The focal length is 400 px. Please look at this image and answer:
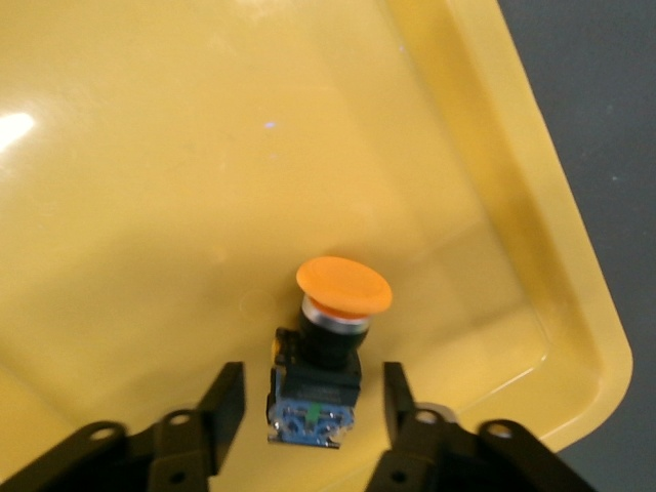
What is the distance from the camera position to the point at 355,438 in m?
0.210

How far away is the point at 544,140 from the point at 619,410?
180mm

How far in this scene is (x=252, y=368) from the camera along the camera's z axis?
18.8 cm

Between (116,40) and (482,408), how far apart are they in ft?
0.769

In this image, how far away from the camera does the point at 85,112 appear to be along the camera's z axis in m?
0.145

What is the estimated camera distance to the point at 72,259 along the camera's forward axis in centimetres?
16.1

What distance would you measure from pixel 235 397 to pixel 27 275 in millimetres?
100

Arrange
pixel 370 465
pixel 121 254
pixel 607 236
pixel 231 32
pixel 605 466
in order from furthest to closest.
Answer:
pixel 605 466 > pixel 370 465 > pixel 607 236 > pixel 121 254 > pixel 231 32

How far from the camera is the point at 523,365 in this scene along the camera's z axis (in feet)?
0.686

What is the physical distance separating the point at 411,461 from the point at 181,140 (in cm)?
13.3

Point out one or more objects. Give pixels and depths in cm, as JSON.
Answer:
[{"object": "yellow tray", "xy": [154, 206], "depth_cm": 15.9}, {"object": "yellow button", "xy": [330, 337], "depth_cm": 15.2}]

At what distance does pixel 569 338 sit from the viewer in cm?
19.6

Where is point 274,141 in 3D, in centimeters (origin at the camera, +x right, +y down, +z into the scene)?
(-2.2, -4.2, 15.7)

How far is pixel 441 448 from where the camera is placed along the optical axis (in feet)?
0.331

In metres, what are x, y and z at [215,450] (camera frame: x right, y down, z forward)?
(-0.036, 0.063, 0.122)

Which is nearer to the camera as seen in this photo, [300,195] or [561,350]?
[300,195]

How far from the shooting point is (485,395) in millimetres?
212

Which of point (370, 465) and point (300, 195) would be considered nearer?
point (300, 195)
